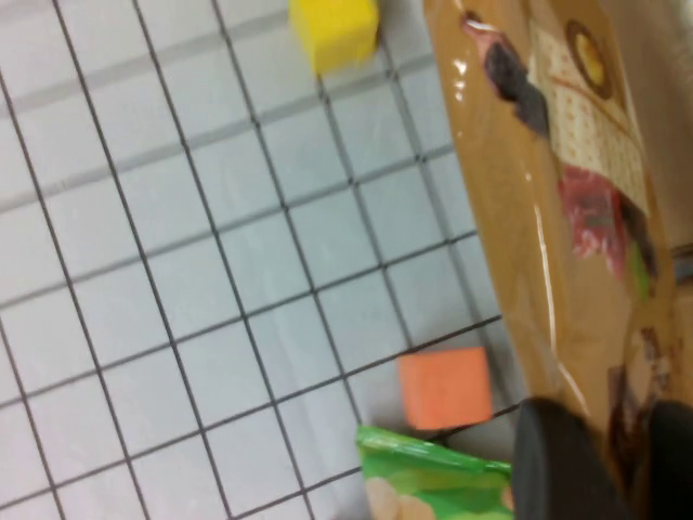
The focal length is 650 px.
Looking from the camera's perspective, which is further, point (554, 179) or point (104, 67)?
point (104, 67)

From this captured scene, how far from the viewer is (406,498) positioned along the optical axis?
1.076ft

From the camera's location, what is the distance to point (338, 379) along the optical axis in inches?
13.99

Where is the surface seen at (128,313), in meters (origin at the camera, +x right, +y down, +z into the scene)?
(-0.115, 0.021, 0.352)

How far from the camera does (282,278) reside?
0.36 meters

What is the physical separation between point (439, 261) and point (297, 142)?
0.10 meters

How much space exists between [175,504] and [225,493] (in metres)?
0.03

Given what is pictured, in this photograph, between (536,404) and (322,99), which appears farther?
(322,99)

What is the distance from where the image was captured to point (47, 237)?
1.156ft

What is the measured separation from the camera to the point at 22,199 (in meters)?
0.35

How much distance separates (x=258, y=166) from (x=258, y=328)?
89mm

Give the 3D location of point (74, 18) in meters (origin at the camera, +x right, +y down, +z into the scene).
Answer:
(-0.144, -0.137, 0.355)

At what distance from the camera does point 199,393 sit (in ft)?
1.16

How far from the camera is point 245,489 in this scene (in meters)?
0.35

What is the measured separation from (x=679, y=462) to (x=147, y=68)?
32.9 centimetres

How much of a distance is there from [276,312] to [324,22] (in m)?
0.15

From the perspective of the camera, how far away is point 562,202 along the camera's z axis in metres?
0.13

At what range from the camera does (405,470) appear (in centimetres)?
33.4

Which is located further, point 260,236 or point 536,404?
point 260,236

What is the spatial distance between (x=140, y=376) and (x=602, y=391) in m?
0.28

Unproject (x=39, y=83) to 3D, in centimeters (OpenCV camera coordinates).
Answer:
(-16.2, -10.2, 35.4)
